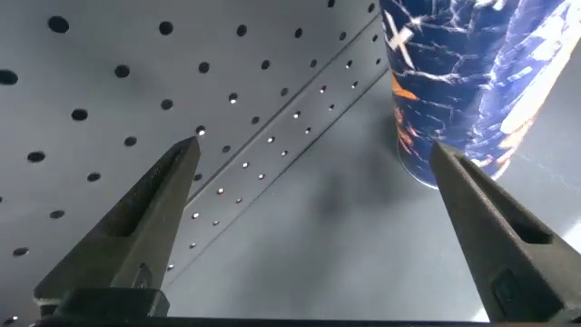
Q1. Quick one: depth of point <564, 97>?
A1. 18.1cm

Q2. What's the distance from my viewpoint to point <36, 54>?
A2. 9.6cm

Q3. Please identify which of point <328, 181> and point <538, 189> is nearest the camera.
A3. point <538, 189>

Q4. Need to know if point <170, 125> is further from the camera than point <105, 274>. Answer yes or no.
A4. yes

